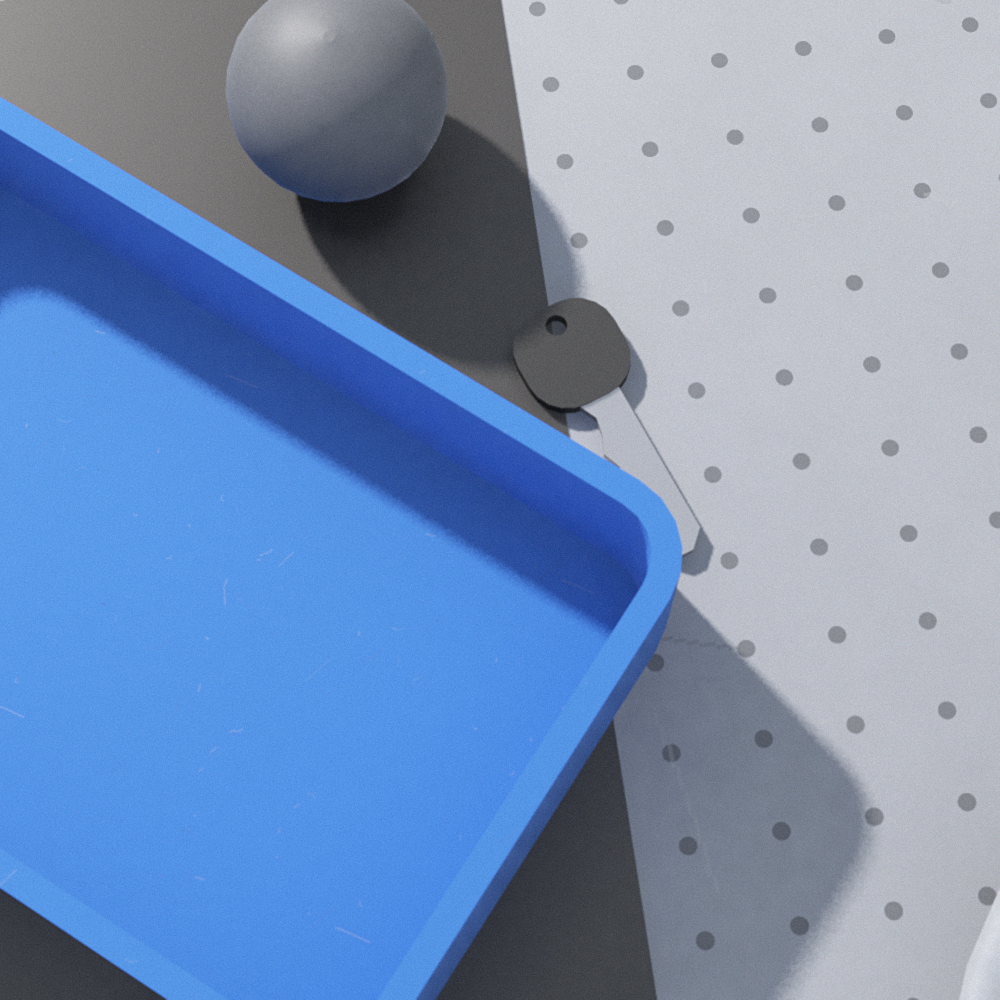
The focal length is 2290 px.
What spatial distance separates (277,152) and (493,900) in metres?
0.13

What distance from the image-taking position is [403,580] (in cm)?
40.3

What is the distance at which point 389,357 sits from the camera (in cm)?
38.1

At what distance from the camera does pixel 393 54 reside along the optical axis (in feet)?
1.30

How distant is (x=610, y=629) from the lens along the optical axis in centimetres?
40.1

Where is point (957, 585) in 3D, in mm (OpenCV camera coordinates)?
(81, 15, 406)

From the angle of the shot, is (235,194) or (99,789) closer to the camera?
(99,789)

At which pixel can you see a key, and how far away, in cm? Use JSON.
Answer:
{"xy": [593, 389], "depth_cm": 41.4}

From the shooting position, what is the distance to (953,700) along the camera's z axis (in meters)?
0.40

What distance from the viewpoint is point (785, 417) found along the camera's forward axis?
1.363 ft

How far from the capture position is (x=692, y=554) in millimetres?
408

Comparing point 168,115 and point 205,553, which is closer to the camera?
point 205,553

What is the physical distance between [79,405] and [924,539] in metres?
0.15

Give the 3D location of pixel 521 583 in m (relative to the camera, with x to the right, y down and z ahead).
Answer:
(0.004, 0.015, 0.403)

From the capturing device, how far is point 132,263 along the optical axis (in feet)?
1.38

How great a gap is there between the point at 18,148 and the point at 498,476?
101mm
